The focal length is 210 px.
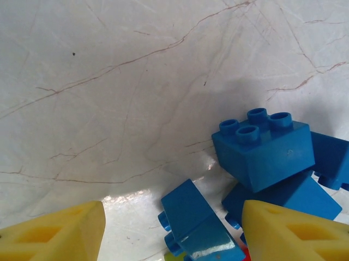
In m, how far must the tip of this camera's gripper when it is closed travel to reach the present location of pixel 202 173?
0.030

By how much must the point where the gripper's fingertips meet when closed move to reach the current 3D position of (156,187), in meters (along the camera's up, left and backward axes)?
(0.006, 0.008, -0.018)

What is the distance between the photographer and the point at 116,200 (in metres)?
0.107

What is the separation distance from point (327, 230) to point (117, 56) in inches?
3.86

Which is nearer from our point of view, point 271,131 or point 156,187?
point 271,131

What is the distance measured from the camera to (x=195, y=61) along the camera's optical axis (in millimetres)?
101

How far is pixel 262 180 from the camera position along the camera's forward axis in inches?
3.42

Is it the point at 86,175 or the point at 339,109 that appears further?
the point at 339,109

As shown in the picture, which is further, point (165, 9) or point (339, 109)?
point (339, 109)

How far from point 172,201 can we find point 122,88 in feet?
0.197

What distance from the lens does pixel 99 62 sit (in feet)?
0.299

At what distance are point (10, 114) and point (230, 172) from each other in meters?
0.100

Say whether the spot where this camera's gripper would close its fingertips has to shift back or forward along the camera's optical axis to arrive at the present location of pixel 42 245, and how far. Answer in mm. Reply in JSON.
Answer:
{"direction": "back", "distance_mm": 35}

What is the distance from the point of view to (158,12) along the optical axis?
9.2 cm

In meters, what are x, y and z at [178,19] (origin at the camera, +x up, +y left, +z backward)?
(0.050, -0.003, -0.095)

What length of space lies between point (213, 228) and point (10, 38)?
0.374 feet

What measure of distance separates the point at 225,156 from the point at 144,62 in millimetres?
58

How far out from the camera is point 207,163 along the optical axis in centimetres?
11.5

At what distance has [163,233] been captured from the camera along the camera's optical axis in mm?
118

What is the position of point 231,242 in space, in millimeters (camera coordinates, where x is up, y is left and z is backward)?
(-51, -28, -97)

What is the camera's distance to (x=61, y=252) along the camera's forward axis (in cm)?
5.8

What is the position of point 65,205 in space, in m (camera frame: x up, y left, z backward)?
(-0.036, 0.051, -0.102)

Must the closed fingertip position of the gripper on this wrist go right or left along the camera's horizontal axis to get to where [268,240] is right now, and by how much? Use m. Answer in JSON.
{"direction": "right", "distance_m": 0.031}

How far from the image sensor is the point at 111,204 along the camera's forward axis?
107 mm
